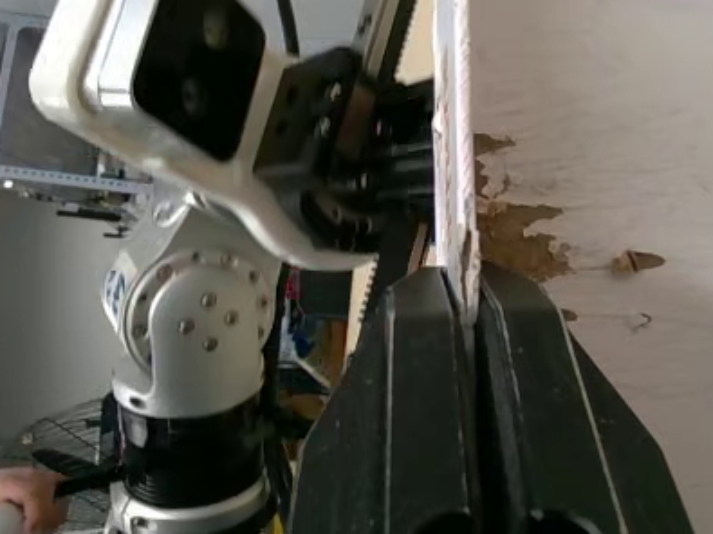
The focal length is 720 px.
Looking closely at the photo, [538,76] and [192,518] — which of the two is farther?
[192,518]

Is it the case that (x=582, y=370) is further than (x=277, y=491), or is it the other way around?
(x=277, y=491)

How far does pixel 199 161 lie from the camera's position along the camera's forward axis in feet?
0.576

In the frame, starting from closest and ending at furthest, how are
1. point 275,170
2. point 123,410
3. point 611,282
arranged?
point 611,282 < point 275,170 < point 123,410

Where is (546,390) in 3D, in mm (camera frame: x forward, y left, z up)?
(66, -18, -12)

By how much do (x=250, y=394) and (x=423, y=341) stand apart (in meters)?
0.217

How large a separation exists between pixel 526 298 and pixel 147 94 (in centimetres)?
10.5

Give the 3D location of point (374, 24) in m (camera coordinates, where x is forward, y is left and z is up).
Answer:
(0.199, -0.005, 0.069)

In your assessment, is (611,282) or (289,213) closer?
(611,282)

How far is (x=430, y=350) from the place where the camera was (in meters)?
0.071

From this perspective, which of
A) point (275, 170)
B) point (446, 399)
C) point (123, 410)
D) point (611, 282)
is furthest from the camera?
point (123, 410)

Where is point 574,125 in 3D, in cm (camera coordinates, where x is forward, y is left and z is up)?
(12.1, -3.8, 2.5)

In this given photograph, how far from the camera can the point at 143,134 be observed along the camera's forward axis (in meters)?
0.161

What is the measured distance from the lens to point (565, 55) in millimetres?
125

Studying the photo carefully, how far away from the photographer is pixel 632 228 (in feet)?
0.381

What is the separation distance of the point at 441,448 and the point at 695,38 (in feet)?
0.351

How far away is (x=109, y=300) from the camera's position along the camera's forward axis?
26.2 cm

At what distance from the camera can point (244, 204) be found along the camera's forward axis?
0.200 meters

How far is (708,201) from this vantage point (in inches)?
4.72

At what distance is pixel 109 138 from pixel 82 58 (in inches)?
0.72

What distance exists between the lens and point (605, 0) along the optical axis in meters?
0.129

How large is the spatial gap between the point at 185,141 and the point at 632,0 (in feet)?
0.322
